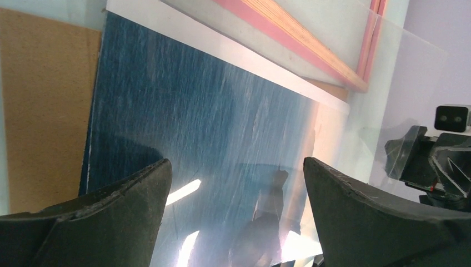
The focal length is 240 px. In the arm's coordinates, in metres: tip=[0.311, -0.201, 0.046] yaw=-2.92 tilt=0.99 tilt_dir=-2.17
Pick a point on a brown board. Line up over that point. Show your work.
Brown board: pixel (45, 105)
Going straight down, the gripper lands at: (198, 150)
Error right in the picture ≈ -0.082 m
Error up in the picture ≈ 0.042 m
Picture right, in the arm's axes = (cos(yaw), sin(yaw)) = (cos(-2.92), sin(-2.92)) = (-0.976, -0.220)
Picture up, in the arm's axes = (-sin(yaw), cos(yaw)) = (0.220, -0.976)
Move = error right * picture right + error up * picture up = -0.082 * (-0.976, -0.220) + 0.042 * (0.220, -0.976) = (0.089, -0.023) m
New position = tip + move = (0.311, -0.201) + (0.089, -0.023) = (0.400, -0.224) m
Distance to move = sqrt(0.089^2 + (-0.023)^2) = 0.092 m
Lined up before the move (within 0.02 m)? 0.092 >= 0.02, so no
